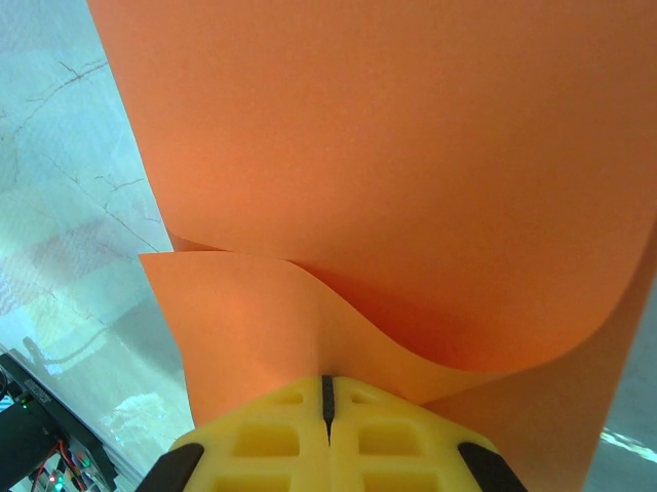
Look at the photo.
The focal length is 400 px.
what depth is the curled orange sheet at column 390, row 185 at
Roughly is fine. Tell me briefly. Around 6 centimetres.
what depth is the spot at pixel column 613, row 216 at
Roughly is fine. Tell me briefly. Around 5 centimetres.
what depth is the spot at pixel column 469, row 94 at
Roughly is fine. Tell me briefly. Around 5 centimetres.
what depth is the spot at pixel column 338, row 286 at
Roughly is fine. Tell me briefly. Around 8 centimetres.
